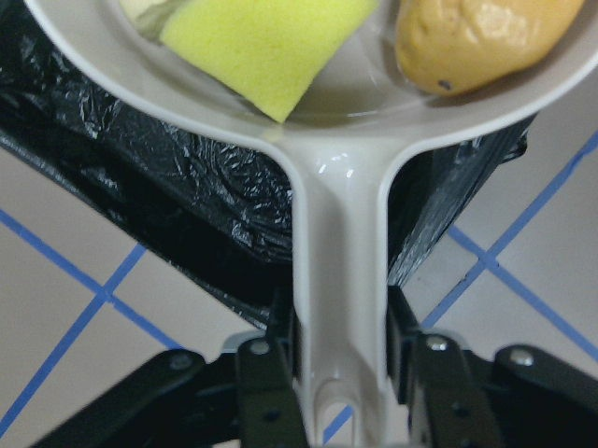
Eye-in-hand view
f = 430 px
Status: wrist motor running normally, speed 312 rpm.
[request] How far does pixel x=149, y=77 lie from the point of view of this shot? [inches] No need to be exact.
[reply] It's 6 in away.
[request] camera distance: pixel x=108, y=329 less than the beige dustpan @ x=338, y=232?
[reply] No.
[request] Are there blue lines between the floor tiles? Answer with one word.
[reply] Yes
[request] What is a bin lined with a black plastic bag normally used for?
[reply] It is normally used for collecting rubbish.
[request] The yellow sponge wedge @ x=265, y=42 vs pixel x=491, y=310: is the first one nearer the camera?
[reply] Yes.
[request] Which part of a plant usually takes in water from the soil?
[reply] The roots
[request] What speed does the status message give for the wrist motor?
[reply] 312 rpm
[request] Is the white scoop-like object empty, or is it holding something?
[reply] It is holding a few items, including a yellow piece and an orange-brown one.
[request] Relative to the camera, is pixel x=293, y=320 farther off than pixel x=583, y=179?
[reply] No.
